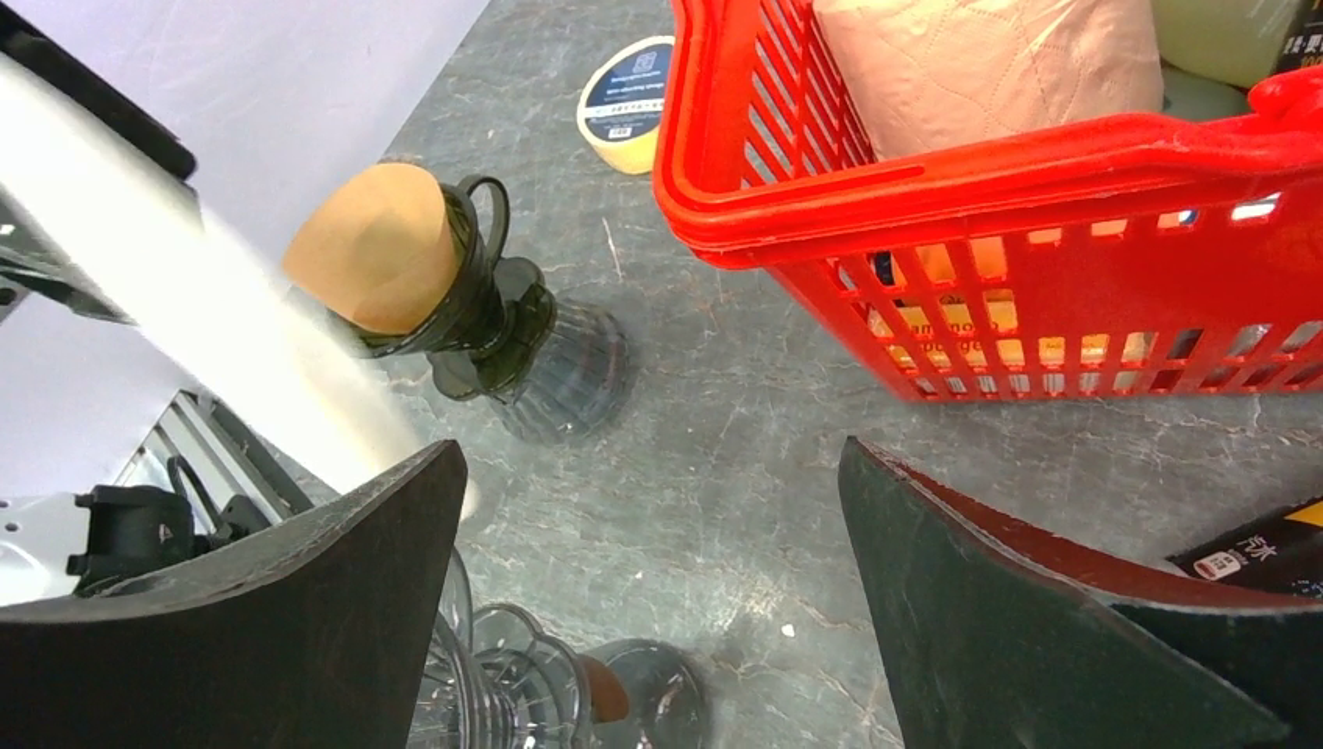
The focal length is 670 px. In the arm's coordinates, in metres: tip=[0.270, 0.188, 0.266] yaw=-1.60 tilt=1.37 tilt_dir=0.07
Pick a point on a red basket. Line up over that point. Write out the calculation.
Red basket: pixel (1105, 242)
Spot straight below the gripper: (863, 601)
Gap right in the picture ≈ 0.110 m
Gap up in the picture ≈ 0.063 m
Picture right, in the arm's axes = (cos(yaw), sin(yaw)) = (cos(-1.60), sin(-1.60)) = (-0.029, -1.000)
Picture up, in the arm's axes = (-sin(yaw), cos(yaw)) = (1.000, -0.029)
Move = gap right × picture right + gap up × picture up = 0.110 × (-0.029, -1.000) + 0.063 × (1.000, -0.029) = (0.060, -0.112) m
New position = tip + move = (0.270, 0.188) + (0.060, -0.112) = (0.330, 0.076) m
Length of the move = √(0.060² + (-0.112)²) = 0.127 m
Already lined up (within 0.02 m)? 0.127 ≥ 0.02, so no
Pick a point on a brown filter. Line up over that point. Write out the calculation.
Brown filter: pixel (370, 256)
Spot straight below the gripper: (863, 601)
Gap right in the picture ≈ -0.180 m
Gap up in the picture ≈ 0.151 m
Picture right, in the arm's axes = (cos(yaw), sin(yaw)) = (cos(-1.60), sin(-1.60)) = (-0.029, -1.000)
Picture up, in the arm's axes = (-sin(yaw), cos(yaw)) = (1.000, -0.029)
Move = gap right × picture right + gap up × picture up = -0.180 × (-0.029, -1.000) + 0.151 × (1.000, -0.029) = (0.156, 0.176) m
New position = tip + move = (0.270, 0.188) + (0.156, 0.176) = (0.426, 0.364) m
Length of the move = √(0.156² + 0.176²) = 0.235 m
Already lined up (within 0.02 m)? 0.235 ≥ 0.02, so no
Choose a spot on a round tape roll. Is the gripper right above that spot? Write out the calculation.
Round tape roll: pixel (621, 100)
Spot straight below the gripper: (863, 601)
Gap right in the picture ≈ -0.124 m
Gap up in the picture ≈ 0.382 m
Picture right, in the arm's axes = (cos(yaw), sin(yaw)) = (cos(-1.60), sin(-1.60)) = (-0.029, -1.000)
Picture up, in the arm's axes = (-sin(yaw), cos(yaw)) = (1.000, -0.029)
Move = gap right × picture right + gap up × picture up = -0.124 × (-0.029, -1.000) + 0.382 × (1.000, -0.029) = (0.386, 0.113) m
New position = tip + move = (0.270, 0.188) + (0.386, 0.113) = (0.656, 0.301) m
Length of the move = √(0.386² + 0.113²) = 0.402 m
Lined up (within 0.02 m)? 0.402 ≥ 0.02, so no
